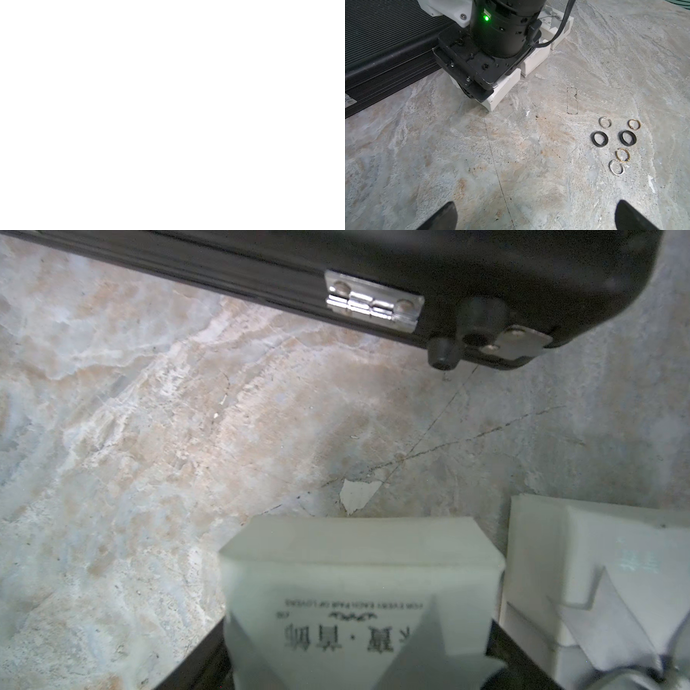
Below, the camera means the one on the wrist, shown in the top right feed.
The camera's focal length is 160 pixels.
The black hinged case at <370, 41> is on the left or the right of the end effector?
left

How far must the jaws travel forward to reach the level of the black hinged case at <370, 41> (mm)?
212mm

wrist cam: the black hinged case at <370, 41> above or below the jaws' center line, how far
Report lengths in mm.
up by 68mm

